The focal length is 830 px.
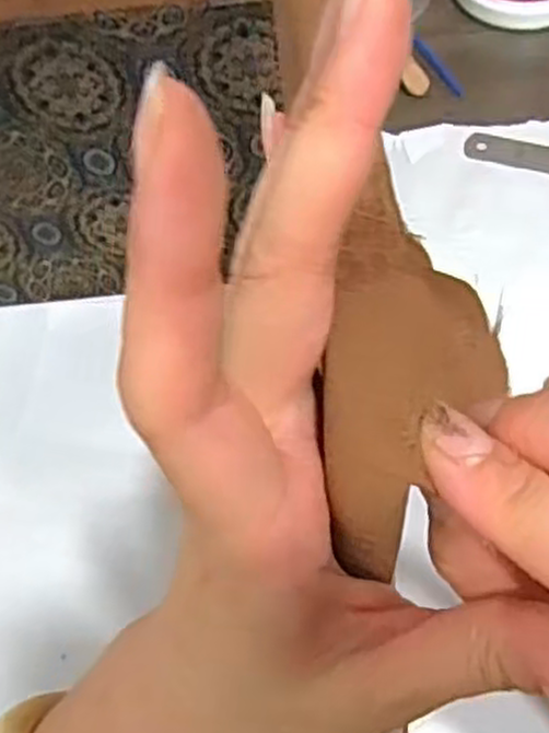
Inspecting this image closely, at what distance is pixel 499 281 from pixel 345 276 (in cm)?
39.4

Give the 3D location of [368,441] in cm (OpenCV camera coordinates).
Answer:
(1.8, 1.4, 15.2)

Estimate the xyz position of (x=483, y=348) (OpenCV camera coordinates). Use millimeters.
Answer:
(45, -3, 178)

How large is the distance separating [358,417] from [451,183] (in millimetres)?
499

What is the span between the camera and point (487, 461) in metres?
0.147

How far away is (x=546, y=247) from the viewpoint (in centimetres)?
56.8

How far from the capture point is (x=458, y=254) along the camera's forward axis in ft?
1.846

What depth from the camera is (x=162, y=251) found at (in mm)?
121

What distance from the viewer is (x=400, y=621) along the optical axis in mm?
172

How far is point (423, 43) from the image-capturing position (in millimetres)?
707

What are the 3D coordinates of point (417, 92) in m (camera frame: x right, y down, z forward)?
(0.113, -0.205, 0.675)

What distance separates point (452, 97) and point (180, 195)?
0.600 metres

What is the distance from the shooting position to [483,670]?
15.1 centimetres

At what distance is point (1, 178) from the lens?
1.698ft

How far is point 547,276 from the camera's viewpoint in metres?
0.544
